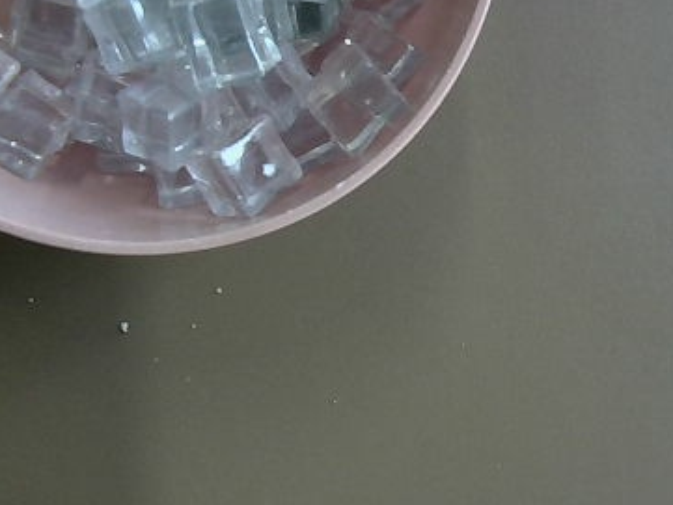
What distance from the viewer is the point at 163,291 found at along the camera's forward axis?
336 millimetres

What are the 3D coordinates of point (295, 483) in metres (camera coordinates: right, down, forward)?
(-0.016, 0.091, 0.341)

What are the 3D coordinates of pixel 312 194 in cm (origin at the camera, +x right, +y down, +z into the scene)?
(-0.7, -1.6, 24.4)

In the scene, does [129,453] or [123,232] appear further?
[129,453]

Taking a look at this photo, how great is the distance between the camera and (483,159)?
1.106ft

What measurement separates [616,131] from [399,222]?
0.095 metres

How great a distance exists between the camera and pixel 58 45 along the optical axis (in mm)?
274

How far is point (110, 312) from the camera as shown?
0.336 meters

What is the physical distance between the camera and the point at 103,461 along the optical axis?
33.9 centimetres

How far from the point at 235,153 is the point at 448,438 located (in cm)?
15.5

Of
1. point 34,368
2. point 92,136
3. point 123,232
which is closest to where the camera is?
point 123,232

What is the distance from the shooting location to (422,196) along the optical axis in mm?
337

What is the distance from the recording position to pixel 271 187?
0.258m

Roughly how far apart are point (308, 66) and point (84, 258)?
0.123 meters

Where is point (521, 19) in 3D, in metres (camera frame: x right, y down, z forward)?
(0.073, -0.092, 0.335)

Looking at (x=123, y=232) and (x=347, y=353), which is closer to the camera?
(x=123, y=232)

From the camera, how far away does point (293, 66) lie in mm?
259

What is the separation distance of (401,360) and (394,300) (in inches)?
0.94

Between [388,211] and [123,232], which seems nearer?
[123,232]

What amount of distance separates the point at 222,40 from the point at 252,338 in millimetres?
132

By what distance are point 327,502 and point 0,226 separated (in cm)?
17.2

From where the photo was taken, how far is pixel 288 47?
0.845 feet

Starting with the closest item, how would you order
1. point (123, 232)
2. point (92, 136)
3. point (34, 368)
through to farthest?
point (123, 232), point (92, 136), point (34, 368)
